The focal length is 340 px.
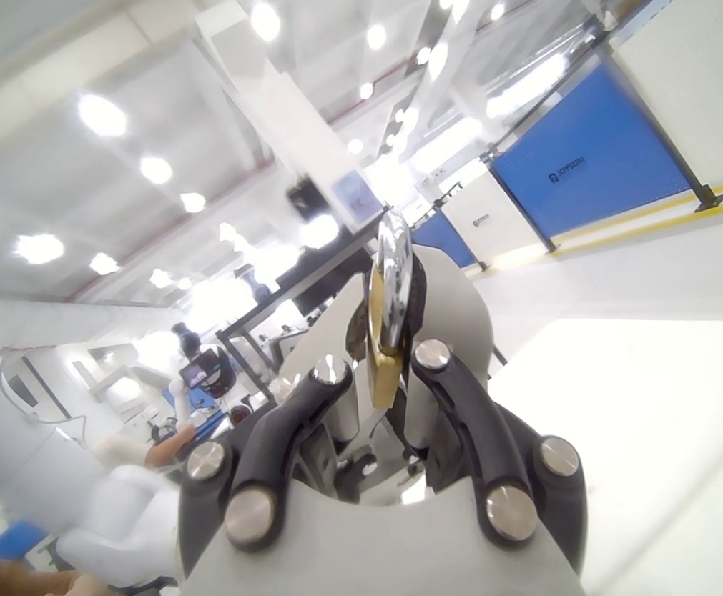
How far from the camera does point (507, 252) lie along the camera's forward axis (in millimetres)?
3301

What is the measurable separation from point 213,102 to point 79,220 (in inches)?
79.24

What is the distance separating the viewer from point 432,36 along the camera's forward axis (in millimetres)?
4699

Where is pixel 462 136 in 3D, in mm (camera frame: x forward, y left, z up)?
(5768, -1761, 2849)

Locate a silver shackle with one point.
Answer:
(395, 270)

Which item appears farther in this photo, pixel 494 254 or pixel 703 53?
pixel 494 254

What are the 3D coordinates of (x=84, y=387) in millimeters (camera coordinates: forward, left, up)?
(5157, 3984, -1286)

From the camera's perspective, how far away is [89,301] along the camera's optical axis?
17.787 ft

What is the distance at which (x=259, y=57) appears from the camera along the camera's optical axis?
283.0cm

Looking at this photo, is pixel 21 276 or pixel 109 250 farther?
pixel 109 250

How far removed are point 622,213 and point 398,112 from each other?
461.7 centimetres

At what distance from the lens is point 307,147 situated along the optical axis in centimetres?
315.2

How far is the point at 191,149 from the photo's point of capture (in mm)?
4010

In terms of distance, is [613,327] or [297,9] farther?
[297,9]

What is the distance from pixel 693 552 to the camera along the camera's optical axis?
0.219m

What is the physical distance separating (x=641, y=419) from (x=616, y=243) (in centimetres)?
243.0

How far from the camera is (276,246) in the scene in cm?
619.0

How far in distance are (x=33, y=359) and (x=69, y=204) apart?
8.857 feet
